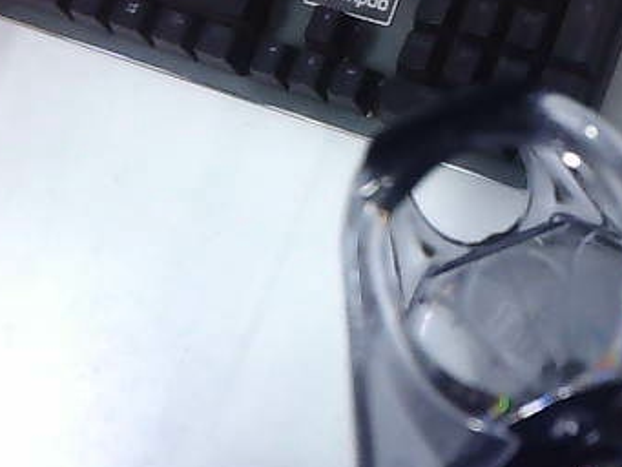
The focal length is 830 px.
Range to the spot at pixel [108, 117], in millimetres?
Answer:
420 millimetres
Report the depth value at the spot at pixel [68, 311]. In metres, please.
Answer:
0.408 metres
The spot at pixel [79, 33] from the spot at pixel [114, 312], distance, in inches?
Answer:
5.2 inches
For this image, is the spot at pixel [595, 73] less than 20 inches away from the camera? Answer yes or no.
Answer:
yes
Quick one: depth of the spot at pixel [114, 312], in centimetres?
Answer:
39.8 centimetres
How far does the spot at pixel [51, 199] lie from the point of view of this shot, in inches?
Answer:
16.7 inches
